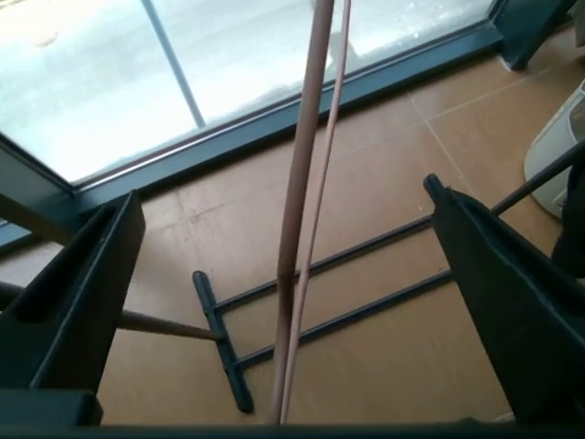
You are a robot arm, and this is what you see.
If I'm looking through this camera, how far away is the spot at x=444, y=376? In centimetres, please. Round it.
roughly 110 cm
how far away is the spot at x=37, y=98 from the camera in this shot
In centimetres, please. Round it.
roughly 102 cm
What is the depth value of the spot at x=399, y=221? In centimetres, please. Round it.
roughly 125 cm
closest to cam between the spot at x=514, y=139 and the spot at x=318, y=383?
the spot at x=318, y=383
